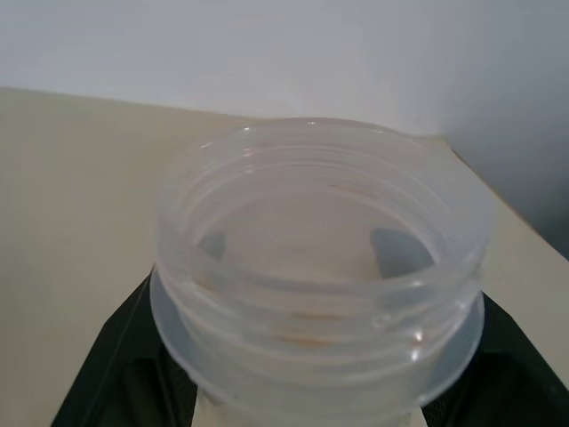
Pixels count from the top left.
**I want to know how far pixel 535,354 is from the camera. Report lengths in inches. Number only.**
3.3

